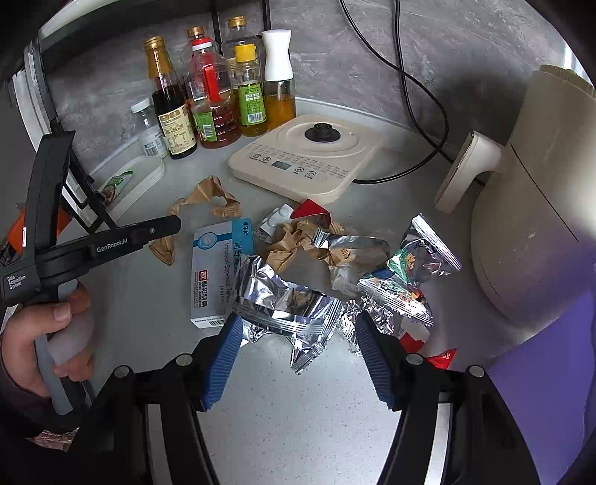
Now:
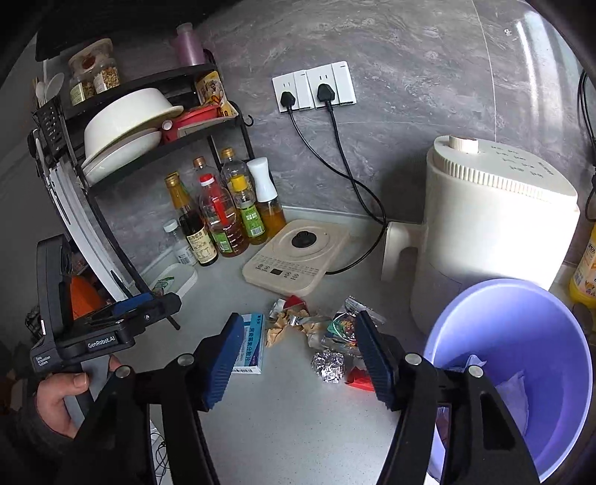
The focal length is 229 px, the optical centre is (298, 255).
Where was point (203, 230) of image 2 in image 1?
[182, 109]
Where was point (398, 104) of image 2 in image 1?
[483, 19]
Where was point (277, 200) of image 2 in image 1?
[290, 84]
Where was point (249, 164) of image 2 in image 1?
[263, 34]
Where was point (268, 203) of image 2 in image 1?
[279, 85]
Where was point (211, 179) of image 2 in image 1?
[208, 43]
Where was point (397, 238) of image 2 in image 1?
[484, 153]
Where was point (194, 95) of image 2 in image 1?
out of view
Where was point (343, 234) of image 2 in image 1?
[377, 139]
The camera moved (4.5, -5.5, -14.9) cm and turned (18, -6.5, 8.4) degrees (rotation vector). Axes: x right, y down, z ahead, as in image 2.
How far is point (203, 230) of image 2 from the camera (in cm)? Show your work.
In image 1: (182, 109)
Lens distortion: too large to triangulate
Depth by eye ≈ 53.2 cm
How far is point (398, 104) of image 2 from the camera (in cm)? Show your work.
In image 1: (483, 19)
Lens distortion: too large to triangulate
Depth by eye ≈ 30.9 cm
